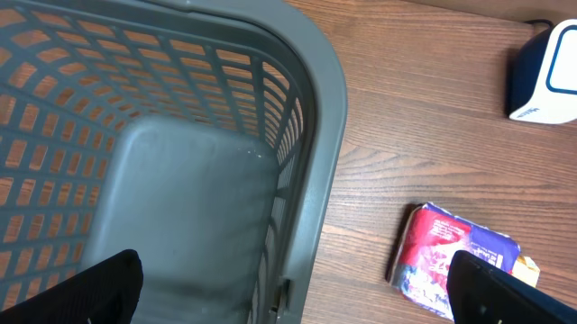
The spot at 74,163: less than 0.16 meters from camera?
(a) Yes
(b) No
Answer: b
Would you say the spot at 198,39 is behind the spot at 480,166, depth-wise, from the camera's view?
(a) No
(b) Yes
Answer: a
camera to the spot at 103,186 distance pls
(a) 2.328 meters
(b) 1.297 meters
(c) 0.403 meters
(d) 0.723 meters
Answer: c
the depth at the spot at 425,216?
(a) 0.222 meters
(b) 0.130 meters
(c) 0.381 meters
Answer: c
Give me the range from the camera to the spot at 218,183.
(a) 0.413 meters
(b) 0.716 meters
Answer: a
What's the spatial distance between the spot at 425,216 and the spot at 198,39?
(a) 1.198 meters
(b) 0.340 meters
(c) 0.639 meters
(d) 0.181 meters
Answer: b
